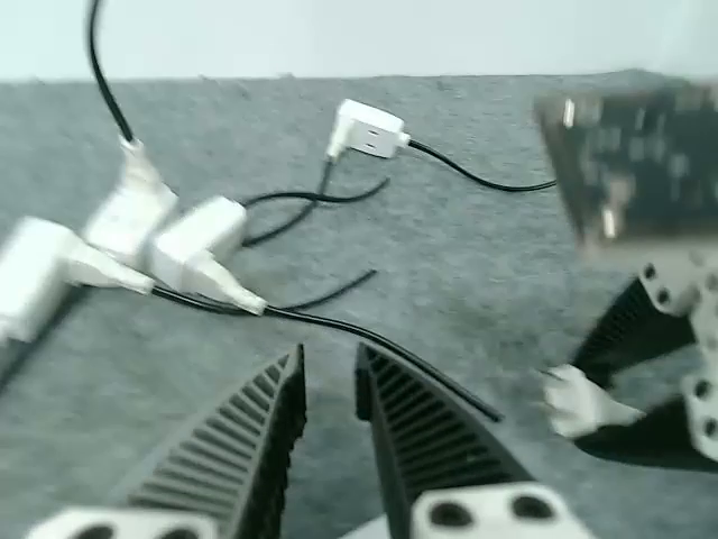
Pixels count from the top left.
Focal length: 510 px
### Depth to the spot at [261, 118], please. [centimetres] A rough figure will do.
Estimated at 40 centimetres.

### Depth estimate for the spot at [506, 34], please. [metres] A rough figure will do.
The camera is 0.53 metres from the spot at [506, 34].

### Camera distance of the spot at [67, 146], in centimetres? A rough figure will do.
The depth is 33 centimetres.

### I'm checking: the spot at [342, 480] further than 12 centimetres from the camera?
Yep

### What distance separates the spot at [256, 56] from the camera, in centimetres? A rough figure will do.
Close to 44 centimetres.

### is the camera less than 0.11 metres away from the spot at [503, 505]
Yep

